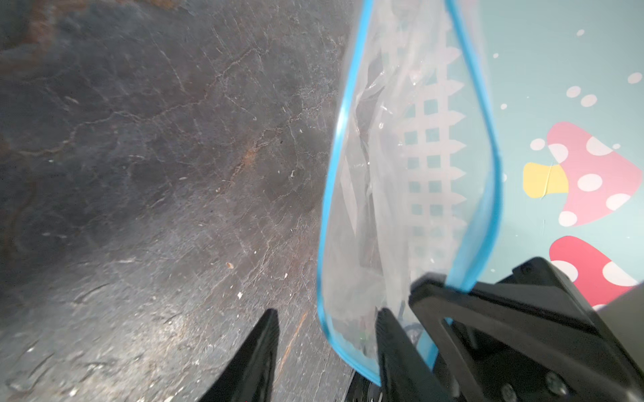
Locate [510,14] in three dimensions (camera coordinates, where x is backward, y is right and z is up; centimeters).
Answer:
(-41.6, 34.1, 31.1)

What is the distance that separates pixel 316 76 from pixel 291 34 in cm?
5.1

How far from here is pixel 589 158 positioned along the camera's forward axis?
0.418 m

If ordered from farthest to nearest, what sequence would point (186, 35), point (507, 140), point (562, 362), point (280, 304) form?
point (507, 140), point (280, 304), point (186, 35), point (562, 362)

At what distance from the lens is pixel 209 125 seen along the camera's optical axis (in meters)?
0.157

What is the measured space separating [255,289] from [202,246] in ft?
0.201

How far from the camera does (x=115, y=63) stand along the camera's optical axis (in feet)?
0.379

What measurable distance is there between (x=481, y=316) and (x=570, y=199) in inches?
21.51

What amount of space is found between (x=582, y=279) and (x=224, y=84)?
736mm

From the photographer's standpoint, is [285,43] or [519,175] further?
[519,175]

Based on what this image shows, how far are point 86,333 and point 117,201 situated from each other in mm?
59

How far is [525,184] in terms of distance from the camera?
0.476 meters

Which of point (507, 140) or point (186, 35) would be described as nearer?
point (186, 35)

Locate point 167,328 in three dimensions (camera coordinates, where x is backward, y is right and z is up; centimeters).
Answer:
(-13.3, -9.4, -7.5)

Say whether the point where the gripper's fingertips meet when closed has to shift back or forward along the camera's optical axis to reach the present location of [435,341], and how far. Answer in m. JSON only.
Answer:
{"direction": "forward", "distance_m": 0.020}

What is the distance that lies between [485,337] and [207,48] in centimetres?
24.5

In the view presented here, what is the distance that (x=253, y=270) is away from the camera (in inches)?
7.37

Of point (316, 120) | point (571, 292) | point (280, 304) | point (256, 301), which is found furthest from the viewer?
point (316, 120)

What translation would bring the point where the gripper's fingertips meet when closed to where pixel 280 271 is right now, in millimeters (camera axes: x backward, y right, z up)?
(-121, -43, -18)

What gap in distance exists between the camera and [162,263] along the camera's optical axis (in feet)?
0.433

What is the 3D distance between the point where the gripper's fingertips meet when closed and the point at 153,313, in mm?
103

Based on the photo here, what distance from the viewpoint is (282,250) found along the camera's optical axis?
0.217 metres

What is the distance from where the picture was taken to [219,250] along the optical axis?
162 mm

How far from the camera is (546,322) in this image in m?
0.100

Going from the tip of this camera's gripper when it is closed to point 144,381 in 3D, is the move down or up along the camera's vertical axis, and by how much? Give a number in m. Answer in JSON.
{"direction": "down", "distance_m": 0.045}

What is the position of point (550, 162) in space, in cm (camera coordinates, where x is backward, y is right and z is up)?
(-44.7, 44.6, 5.9)
